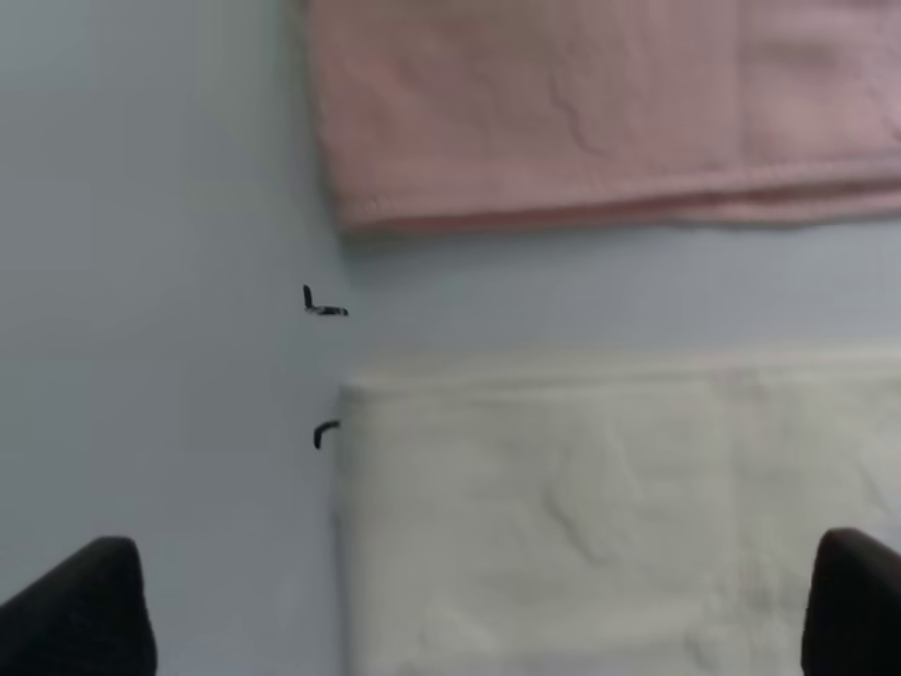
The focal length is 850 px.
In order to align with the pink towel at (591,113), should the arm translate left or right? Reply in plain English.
To bring the tool in line with the pink towel at (591,113), nudge it right.
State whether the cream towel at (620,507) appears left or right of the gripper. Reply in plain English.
To line up with the cream towel at (620,507), the gripper must shift right.
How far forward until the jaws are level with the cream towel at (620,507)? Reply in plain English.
Counting only the direction the gripper points, the cream towel at (620,507) is ahead of the jaw tips by 10.6 centimetres.
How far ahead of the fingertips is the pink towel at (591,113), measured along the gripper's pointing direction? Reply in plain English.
Ignoring sideways offset, the pink towel at (591,113) is ahead of the fingertips along the gripper's axis by 13.7 centimetres.
